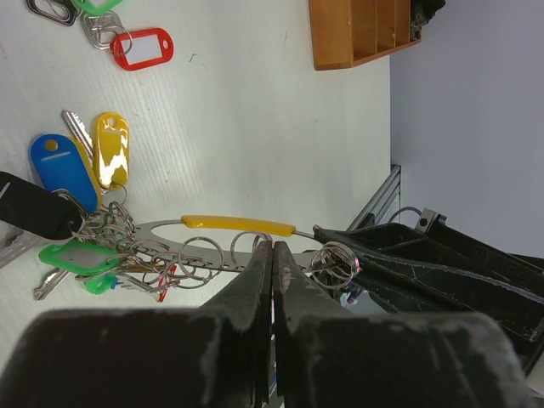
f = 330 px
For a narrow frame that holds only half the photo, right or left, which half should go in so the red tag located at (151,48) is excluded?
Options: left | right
right
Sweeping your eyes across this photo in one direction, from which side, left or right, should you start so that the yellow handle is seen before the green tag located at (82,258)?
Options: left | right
right
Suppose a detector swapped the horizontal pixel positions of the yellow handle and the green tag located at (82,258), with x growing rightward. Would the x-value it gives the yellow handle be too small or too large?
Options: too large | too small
too small
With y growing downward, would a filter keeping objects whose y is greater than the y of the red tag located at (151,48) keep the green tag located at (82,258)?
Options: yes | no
yes
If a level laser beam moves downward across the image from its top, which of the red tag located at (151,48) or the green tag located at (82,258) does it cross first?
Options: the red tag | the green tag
the red tag
